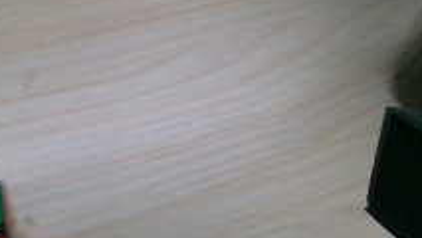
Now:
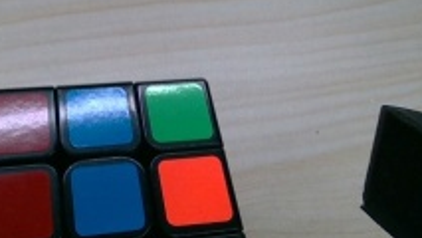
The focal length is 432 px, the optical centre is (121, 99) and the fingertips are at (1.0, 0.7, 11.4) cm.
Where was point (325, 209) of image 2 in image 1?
out of view
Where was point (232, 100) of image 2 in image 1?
[78, 173]
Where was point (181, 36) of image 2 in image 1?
[38, 125]
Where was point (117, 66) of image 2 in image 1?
out of view
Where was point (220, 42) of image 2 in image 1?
[71, 126]
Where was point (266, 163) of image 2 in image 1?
[102, 223]
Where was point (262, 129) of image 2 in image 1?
[101, 195]
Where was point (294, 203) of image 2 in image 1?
out of view
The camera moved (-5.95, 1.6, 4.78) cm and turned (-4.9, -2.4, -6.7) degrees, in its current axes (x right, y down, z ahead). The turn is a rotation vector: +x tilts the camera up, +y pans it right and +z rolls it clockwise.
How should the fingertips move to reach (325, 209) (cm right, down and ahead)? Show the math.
In image 1: out of view, so can't triangulate
Depth: about 15.4 cm
Right of the camera = (x - centre x) * depth / focal length = (325 - 121) * 15.4 / 432 = 7.3 cm
Down from the camera = (y - centre y) * depth / focal length = (209 - 99) * 15.4 / 432 = 3.9 cm
Offset = (right, down, depth) - fingertips = (7.3, 3.9, 15.4) - (1.0, 0.7, 11.4) = (6.3, 3.2, 4.0) cm
Between the fingers? no
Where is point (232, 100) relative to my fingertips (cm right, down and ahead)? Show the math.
In image 1: (78, 173)
Lens distortion: small
Corrected for the turn = (78, 173) rotated by (4.9, 2.4, 6.7) degrees = (90, 131)
Disparity in x = 90 - 232 = -142 px
Pixels from centre = 90 - 121 = -31 px
Depth = (focal length * move right - pixels from centre * move ahead) / disparity = (432 * (-5.95) - (-31) * 4.78) / (-142) = (-2570.4 - (-148.18)) / (-142) = -2422.22 / (-142) = 17.1 cm
Right of the camera = (x - centre x) * depth / focal length = (232 - 121) * 17.1 / 432 = 4.4 cm
Down from the camera = (y - centre y) * depth / focal length = (100 - 99) * 17.1 / 432 = 0.0 cm
Offset = (right, down, depth) - fingertips = (4.4, 0.0, 17.1) - (1.0, 0.7, 11.4) = (3.4, -0.7, 5.7) cm
Between the fingers? no
